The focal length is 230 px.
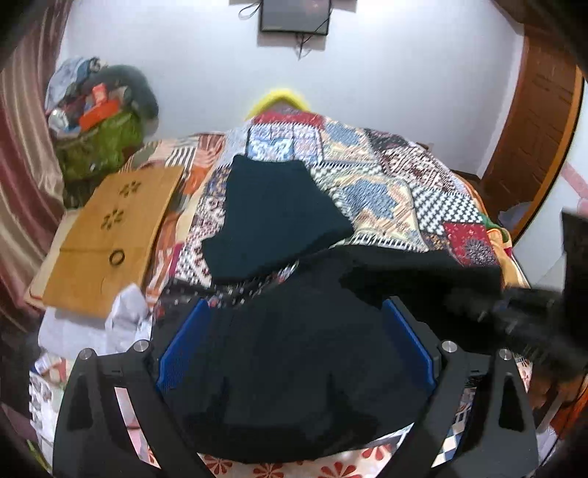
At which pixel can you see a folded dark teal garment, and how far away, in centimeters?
(272, 217), 42.7 centimeters

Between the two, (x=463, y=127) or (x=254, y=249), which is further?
(x=463, y=127)

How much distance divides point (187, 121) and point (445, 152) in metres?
2.145

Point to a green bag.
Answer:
[96, 143]

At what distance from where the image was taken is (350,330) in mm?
224

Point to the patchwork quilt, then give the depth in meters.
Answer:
(386, 184), 0.466 meters

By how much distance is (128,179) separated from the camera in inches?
22.42

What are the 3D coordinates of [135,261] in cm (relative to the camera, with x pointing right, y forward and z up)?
(-32.9, 37.8, -5.1)

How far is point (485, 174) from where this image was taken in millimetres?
1702

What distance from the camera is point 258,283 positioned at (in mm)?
360

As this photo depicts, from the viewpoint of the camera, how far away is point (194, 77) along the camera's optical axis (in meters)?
1.046

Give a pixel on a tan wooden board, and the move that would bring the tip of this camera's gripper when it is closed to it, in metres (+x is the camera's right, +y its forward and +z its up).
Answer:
[107,235], offset (-0.455, 0.277, 0.038)

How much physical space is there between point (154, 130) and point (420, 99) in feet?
6.429

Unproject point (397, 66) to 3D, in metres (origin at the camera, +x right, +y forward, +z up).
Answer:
(0.696, 1.095, 1.169)

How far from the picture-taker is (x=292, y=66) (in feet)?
3.611

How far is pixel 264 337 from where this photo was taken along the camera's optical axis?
24.1cm

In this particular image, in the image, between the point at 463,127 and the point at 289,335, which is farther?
the point at 463,127

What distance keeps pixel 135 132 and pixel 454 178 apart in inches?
67.38

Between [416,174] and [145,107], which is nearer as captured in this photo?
[416,174]

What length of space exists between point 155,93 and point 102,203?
42.26 inches

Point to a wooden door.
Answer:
[533, 140]

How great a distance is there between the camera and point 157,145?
0.788m
